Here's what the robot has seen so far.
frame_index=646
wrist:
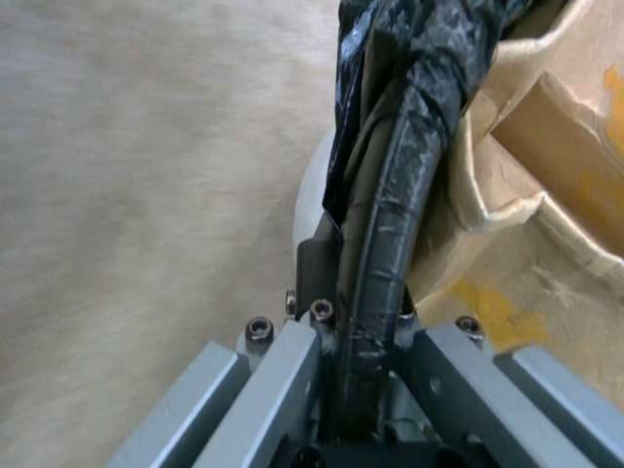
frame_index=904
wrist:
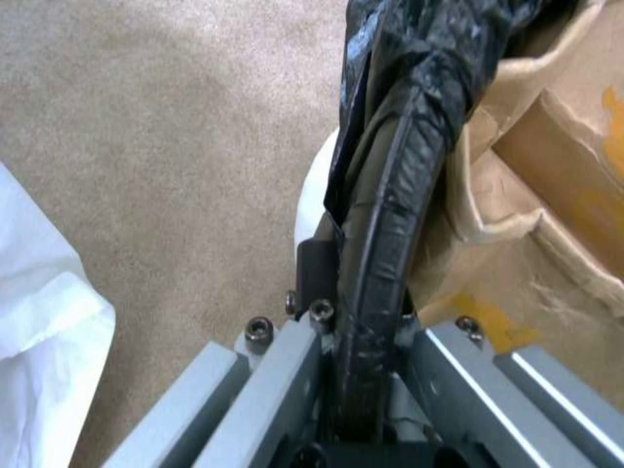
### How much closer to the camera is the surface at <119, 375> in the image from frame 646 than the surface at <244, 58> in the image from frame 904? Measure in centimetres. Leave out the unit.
41.7

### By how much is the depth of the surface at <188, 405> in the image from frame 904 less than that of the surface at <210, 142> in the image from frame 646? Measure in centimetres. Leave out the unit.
27.3

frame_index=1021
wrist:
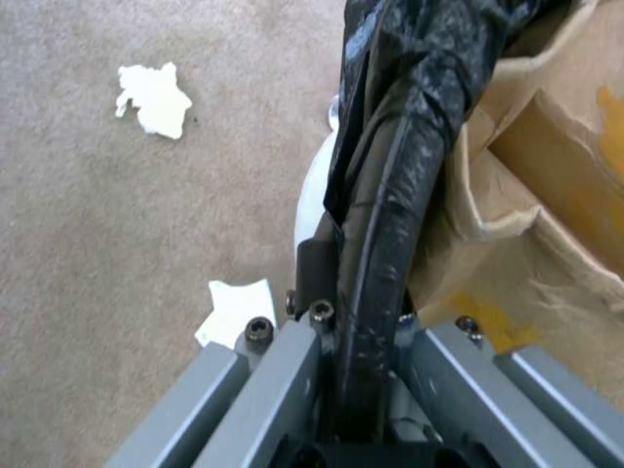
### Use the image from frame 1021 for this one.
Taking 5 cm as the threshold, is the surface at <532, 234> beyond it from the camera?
yep

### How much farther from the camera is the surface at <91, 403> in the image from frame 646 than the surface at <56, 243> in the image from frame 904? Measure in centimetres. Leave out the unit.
3.9

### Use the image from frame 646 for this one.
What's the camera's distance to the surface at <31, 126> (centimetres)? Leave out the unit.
27.8

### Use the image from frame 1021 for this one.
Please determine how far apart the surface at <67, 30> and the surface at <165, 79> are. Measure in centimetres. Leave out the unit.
15.9

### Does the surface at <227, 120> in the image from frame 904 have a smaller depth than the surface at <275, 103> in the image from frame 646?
nope

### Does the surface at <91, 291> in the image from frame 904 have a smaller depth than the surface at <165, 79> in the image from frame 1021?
yep

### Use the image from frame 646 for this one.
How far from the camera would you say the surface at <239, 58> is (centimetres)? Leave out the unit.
37.1

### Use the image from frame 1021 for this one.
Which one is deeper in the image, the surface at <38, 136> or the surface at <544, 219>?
surface at <38, 136>

